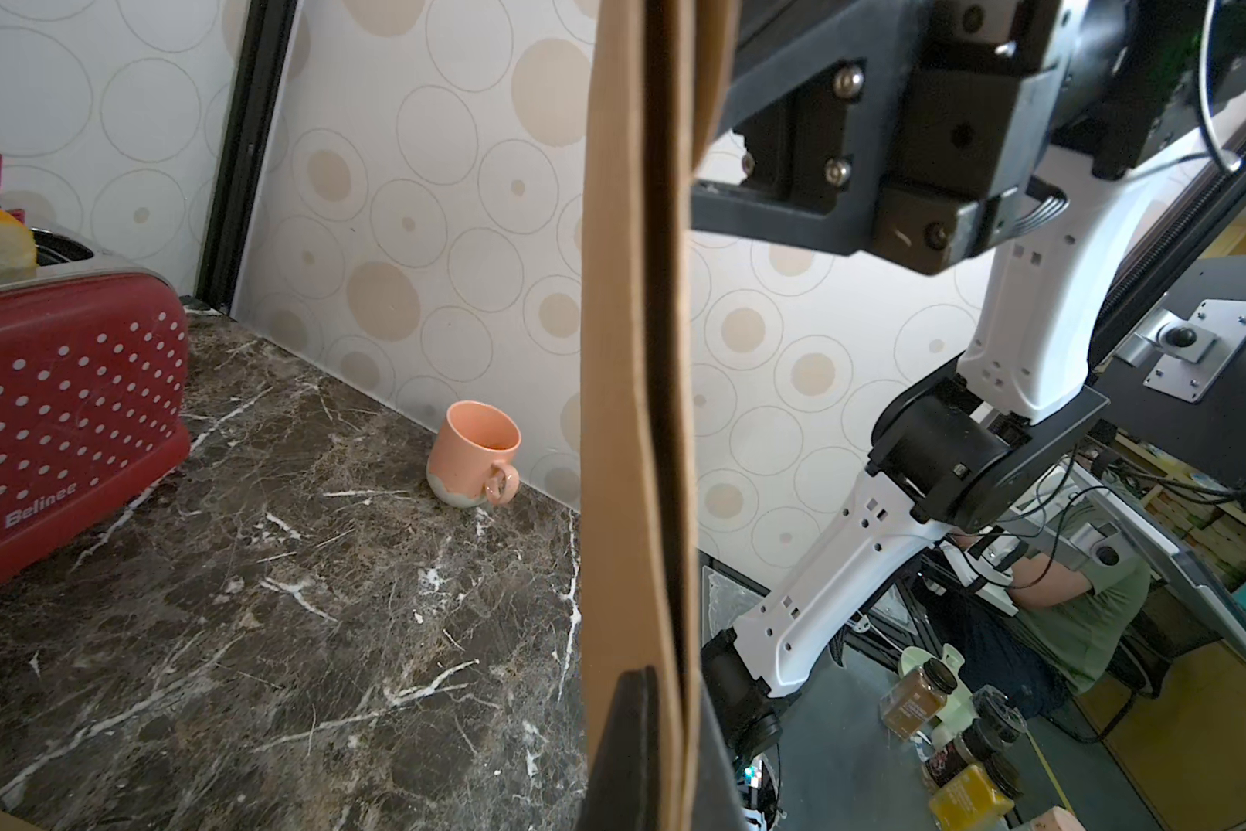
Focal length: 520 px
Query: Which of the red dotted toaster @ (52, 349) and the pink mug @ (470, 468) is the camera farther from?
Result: The pink mug, I'd say.
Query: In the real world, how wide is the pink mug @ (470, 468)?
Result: It measures about 9.7 centimetres.
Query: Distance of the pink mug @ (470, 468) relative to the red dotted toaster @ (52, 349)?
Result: Looks like 33.2 centimetres.
